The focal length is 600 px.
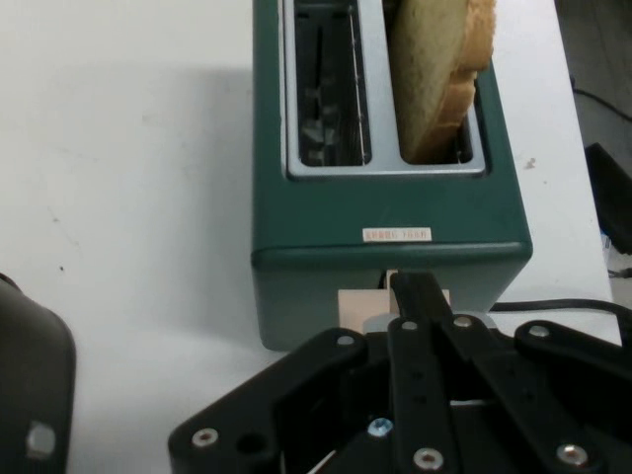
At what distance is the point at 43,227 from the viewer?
43.0cm

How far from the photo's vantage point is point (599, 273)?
0.427 m

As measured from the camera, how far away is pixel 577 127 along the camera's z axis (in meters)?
0.480

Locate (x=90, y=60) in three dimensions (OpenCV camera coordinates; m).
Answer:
(-0.185, -0.144, 0.494)

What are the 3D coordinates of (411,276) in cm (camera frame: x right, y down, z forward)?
(3.0, 1.3, 19.0)

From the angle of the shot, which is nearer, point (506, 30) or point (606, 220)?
point (506, 30)

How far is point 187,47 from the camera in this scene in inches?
19.83

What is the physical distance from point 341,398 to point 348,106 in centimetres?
25.2

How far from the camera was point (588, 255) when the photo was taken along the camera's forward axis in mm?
432

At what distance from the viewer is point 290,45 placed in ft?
1.006

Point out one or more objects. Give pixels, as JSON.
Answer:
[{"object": "beige lever", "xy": [357, 303]}]

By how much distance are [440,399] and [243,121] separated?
1.285ft

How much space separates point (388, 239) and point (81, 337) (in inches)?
9.50

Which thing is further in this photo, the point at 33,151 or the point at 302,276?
the point at 33,151

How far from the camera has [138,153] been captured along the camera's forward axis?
45.8 centimetres

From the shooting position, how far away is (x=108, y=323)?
1.314 feet

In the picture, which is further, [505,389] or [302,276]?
[302,276]

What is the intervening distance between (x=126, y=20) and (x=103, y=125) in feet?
0.356
